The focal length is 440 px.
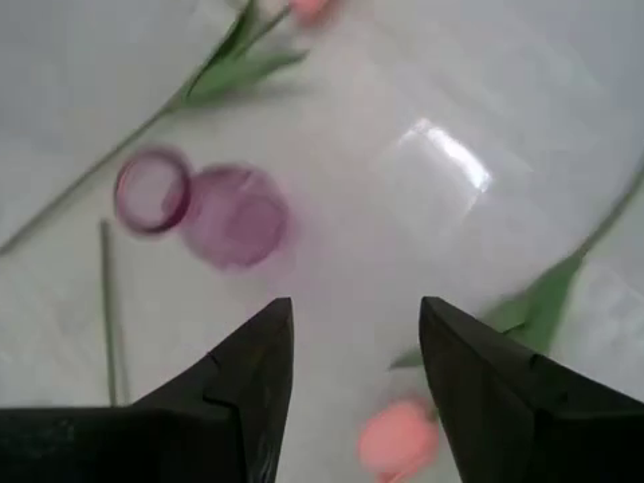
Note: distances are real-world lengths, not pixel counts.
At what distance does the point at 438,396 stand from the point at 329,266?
177 millimetres

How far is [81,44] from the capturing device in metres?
0.337

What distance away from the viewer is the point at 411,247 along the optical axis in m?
0.255

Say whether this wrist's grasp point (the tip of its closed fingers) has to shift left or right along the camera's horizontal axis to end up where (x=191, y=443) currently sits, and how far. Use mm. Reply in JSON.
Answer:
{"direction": "left", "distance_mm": 23}

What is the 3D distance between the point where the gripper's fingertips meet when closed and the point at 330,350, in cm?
16.2

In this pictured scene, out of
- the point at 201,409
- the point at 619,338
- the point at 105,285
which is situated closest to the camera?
the point at 201,409

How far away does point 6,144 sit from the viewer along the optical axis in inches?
13.81

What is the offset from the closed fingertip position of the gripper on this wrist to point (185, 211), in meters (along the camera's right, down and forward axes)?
(-0.064, -0.031, 0.063)

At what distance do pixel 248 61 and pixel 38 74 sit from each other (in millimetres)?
196

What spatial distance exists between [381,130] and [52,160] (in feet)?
0.849

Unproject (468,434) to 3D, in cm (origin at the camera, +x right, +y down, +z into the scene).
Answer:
(2.7, 3.5, 7.9)

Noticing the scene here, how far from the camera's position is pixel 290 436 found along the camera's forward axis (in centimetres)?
26.7

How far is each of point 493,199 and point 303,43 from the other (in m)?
0.157

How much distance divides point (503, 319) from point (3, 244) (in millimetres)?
376

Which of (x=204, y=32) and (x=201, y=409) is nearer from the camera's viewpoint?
(x=201, y=409)

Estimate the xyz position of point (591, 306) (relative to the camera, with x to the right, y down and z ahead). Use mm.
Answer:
(141, 34, 226)

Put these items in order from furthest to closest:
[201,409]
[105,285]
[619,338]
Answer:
[105,285], [619,338], [201,409]

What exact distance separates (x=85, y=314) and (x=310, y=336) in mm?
176

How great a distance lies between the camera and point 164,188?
17.8 cm

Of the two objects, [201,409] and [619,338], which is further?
[619,338]

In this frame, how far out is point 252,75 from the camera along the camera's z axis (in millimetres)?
275

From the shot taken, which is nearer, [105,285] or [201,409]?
[201,409]

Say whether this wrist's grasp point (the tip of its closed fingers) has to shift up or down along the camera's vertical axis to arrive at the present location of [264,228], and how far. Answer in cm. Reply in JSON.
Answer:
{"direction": "up", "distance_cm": 2.6}

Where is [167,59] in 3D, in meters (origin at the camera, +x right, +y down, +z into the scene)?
(-0.113, -0.133, 0.313)

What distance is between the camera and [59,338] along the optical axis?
0.322 meters

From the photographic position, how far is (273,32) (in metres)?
0.290

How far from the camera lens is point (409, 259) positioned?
255mm
